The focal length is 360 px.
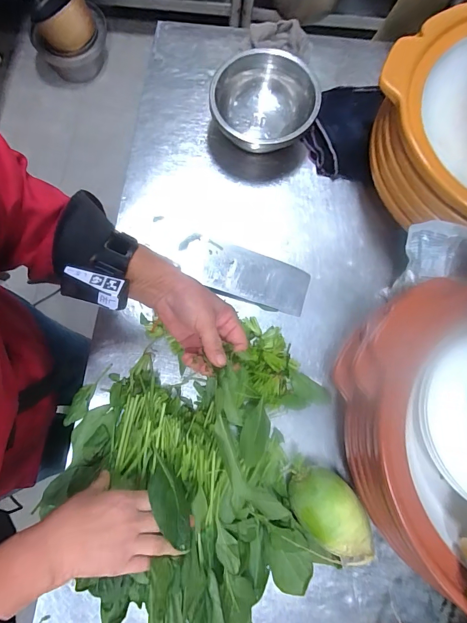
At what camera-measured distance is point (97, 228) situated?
0.368 meters

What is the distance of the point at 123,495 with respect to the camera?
1.193ft

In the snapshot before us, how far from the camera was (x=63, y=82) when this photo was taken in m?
1.657

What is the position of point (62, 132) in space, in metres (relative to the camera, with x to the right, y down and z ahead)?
(-0.792, -0.818, 1.576)

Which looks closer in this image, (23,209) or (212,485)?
(23,209)

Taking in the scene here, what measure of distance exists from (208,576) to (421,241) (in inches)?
20.11

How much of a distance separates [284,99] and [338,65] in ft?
0.505

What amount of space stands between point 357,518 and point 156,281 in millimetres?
382

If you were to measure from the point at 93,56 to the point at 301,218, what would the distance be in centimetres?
150.4

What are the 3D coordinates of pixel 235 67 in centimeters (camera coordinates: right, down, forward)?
(-0.3, -40.8, 61.6)

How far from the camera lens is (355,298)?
61.6 cm

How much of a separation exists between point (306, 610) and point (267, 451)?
0.208 m

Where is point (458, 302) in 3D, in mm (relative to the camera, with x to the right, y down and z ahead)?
(270, -9, 474)

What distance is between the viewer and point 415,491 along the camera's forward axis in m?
0.430

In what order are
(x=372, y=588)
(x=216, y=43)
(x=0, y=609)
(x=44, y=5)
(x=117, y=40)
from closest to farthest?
(x=0, y=609) → (x=372, y=588) → (x=216, y=43) → (x=44, y=5) → (x=117, y=40)

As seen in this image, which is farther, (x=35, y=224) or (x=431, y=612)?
(x=431, y=612)

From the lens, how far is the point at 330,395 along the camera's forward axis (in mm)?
568

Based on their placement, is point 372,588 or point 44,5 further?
point 44,5

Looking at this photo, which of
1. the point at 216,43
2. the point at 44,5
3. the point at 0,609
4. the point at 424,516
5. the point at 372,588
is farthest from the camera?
the point at 44,5

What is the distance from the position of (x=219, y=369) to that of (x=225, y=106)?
0.457 meters

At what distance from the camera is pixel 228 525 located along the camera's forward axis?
0.440 metres

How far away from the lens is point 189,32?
71.5cm

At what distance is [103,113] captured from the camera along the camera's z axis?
1.690 meters
